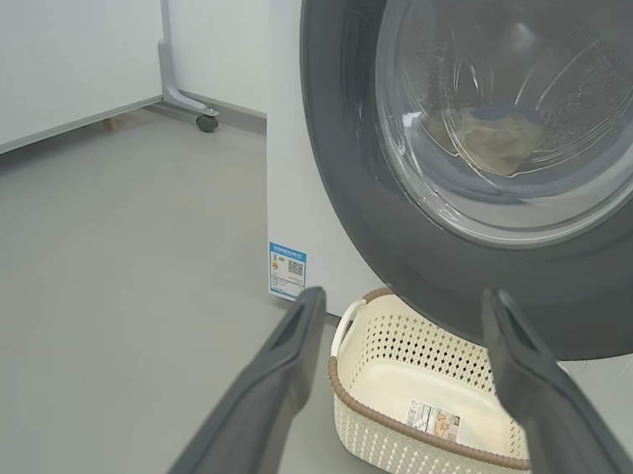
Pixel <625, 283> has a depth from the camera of 10.7 inches.
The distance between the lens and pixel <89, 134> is 52.7 inches.
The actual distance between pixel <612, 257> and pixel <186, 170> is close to 43.2 inches.
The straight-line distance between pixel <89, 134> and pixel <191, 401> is 40.1 inches.
